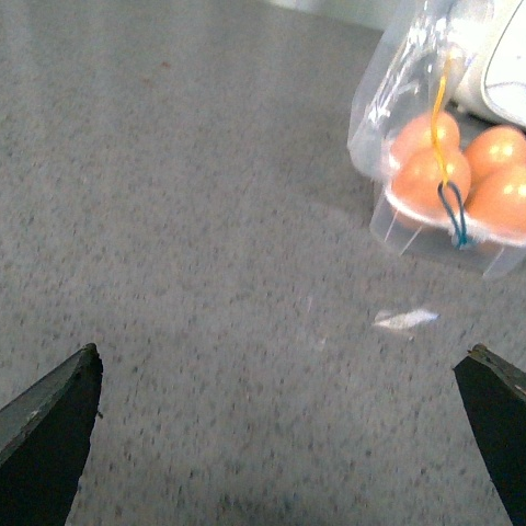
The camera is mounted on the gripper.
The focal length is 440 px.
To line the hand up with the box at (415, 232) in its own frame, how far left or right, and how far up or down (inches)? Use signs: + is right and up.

[+3.8, -1.6]

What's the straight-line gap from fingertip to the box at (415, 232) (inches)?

7.5

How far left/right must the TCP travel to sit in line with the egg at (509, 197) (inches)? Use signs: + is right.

+5.6

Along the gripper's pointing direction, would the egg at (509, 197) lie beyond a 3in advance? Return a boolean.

True

